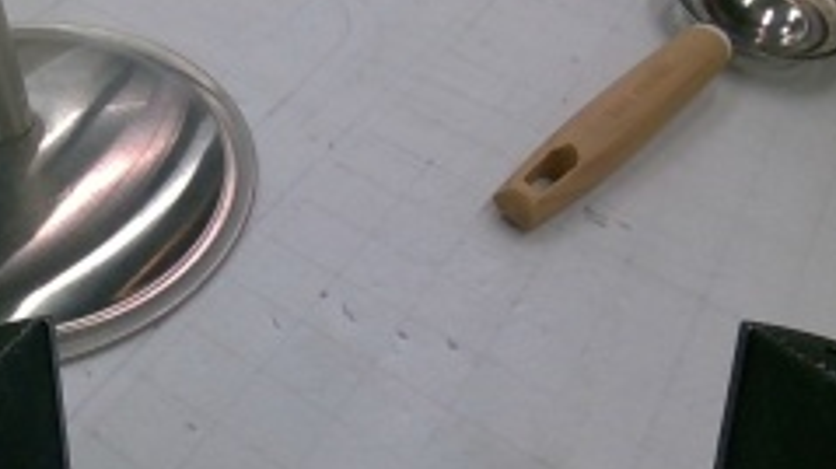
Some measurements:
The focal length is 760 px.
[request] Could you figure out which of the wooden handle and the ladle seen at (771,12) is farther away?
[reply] Farther: the ladle
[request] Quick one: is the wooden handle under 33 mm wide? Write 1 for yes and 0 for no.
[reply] 1
